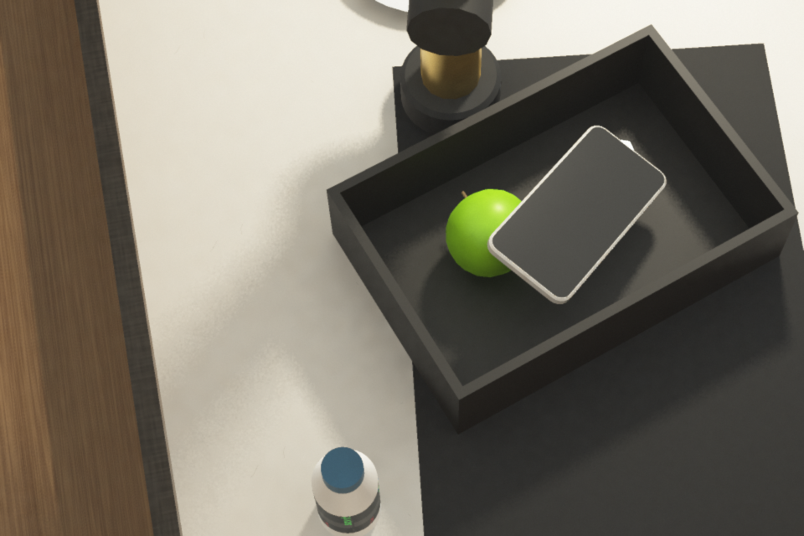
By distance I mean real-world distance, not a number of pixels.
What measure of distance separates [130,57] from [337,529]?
0.47m

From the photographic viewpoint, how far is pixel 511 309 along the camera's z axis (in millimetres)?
1226

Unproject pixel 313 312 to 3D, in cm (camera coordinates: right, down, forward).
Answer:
(-7.0, 3.6, 123.3)

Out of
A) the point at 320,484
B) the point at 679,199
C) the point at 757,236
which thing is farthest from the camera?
the point at 679,199

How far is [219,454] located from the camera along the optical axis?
3.882 feet

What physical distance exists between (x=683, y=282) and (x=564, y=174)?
0.413 ft

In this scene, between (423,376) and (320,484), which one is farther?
(423,376)

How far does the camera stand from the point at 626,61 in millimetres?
1268

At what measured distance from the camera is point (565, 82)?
1241mm

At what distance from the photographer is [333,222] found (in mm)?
1233

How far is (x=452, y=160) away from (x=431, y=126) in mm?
50

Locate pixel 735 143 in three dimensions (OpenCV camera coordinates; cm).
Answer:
(25.9, -9.7, 120.4)

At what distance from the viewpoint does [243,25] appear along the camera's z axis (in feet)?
4.44

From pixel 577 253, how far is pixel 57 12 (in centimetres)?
103.5

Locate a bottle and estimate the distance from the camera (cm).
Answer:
(347,492), 108.0 cm

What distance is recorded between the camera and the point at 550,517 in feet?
3.79

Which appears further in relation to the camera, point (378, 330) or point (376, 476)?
point (378, 330)

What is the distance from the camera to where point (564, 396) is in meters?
1.20
